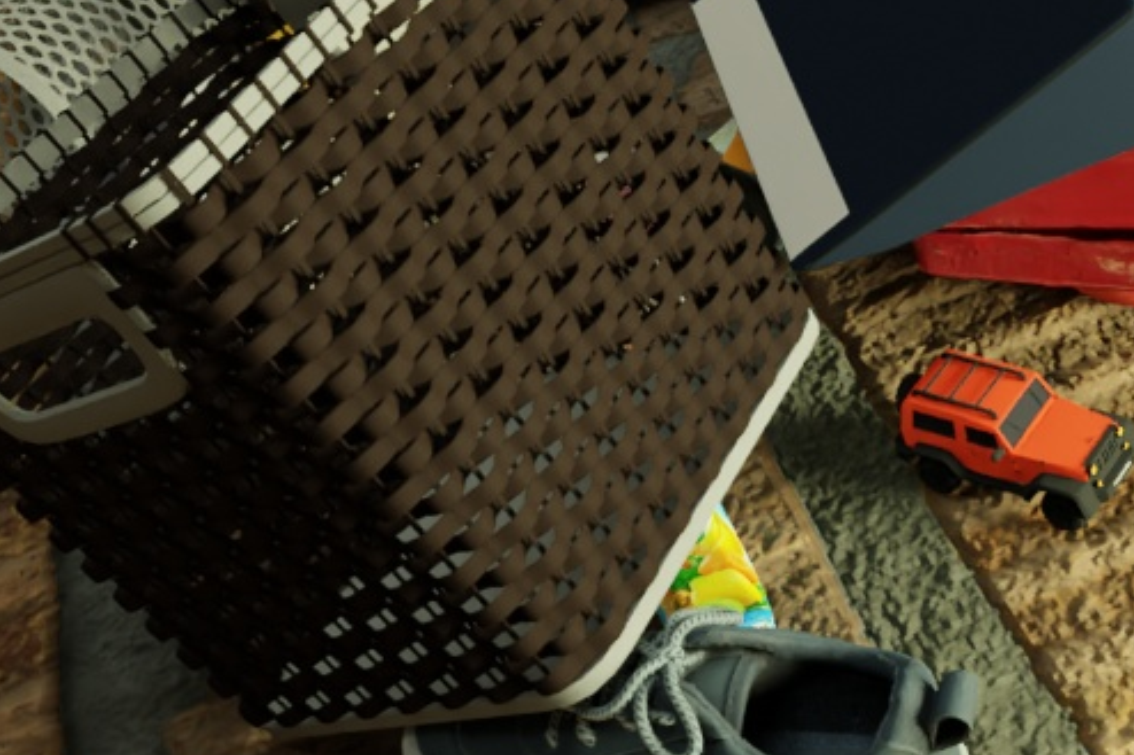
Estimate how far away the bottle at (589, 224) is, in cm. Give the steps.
Opposite edges: (592, 147), (592, 325)
Actual span ~ 9.0 cm
Apparent span = 325 - 147 = 178 px
Focal length ~ 2110 px
Distance = focal length * actual span / apparent span = 2110 * 9.0 / 178 = 106.7 cm
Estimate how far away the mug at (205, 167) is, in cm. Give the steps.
Opposite edges: (131, 223), (265, 96)
Actual span ~ 10.2 cm
Apparent span = sqrt((265 - 131)**2 + (223 - 96)**2) = 185 px
Distance = focal length * actual span / apparent span = 2110 * 10.2 / 185 = 116.3 cm
